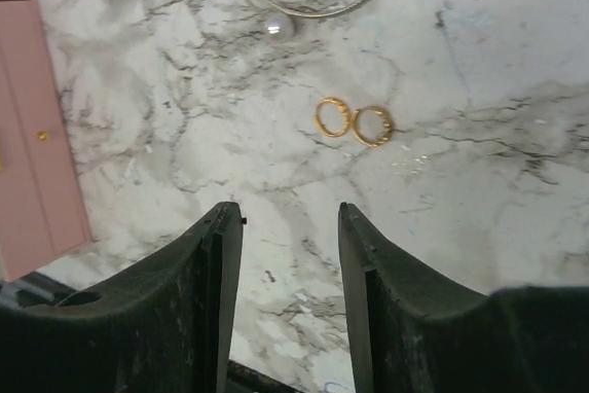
By my estimate, the pearl located at (278,25) is 22.5 centimeters from the camera.
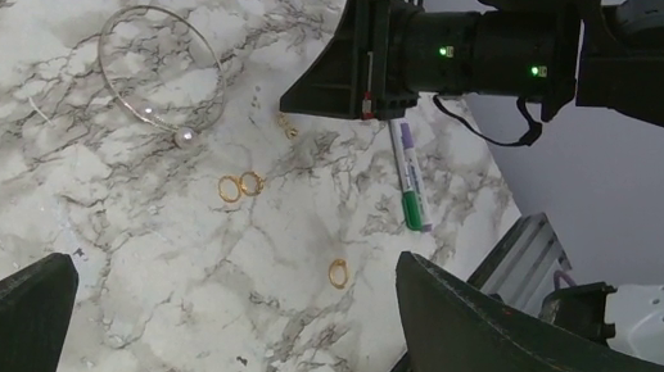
By my estimate, the pearl located at (185,136) is 40.6 centimeters from the camera.
